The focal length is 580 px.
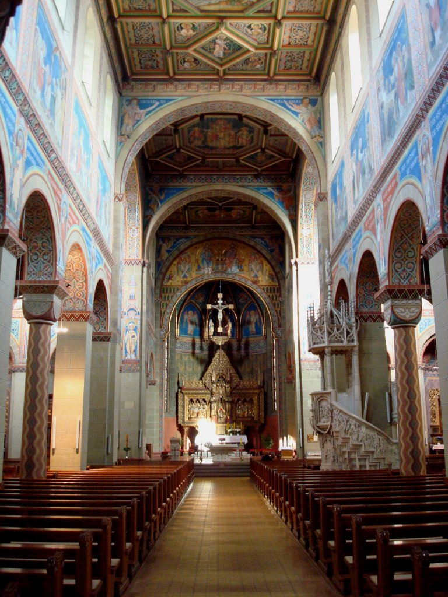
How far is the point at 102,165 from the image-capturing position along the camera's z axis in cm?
1728

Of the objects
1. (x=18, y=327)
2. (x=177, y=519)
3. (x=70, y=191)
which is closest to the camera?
(x=177, y=519)

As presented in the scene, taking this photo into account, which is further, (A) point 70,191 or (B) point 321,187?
(B) point 321,187

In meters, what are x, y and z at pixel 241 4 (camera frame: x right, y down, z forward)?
(0.49, -8.42, 16.64)

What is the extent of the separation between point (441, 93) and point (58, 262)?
316 inches

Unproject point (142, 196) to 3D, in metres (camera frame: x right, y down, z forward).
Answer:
(-3.60, -4.50, 25.72)

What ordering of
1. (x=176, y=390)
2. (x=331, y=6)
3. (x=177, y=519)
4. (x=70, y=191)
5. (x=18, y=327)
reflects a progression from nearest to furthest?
1. (x=177, y=519)
2. (x=70, y=191)
3. (x=331, y=6)
4. (x=18, y=327)
5. (x=176, y=390)

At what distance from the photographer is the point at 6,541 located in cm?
461

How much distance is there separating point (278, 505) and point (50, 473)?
4864mm

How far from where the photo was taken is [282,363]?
102 feet

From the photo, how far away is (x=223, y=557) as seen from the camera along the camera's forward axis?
7348 millimetres

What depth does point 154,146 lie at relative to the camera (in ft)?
80.9

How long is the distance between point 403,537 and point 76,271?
463 inches

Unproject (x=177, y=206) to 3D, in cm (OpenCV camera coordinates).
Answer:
(-212, -423, 2658)

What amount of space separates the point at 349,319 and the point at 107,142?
30.2 ft

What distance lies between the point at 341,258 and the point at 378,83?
5623 mm

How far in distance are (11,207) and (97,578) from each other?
237 inches

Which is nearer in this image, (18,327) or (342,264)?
(342,264)

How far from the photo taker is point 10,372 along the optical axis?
76.4 feet

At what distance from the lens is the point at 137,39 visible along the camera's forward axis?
1805 centimetres

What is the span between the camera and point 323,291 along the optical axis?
19016 mm

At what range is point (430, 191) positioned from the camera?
31.9 feet

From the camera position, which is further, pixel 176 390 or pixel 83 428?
pixel 176 390
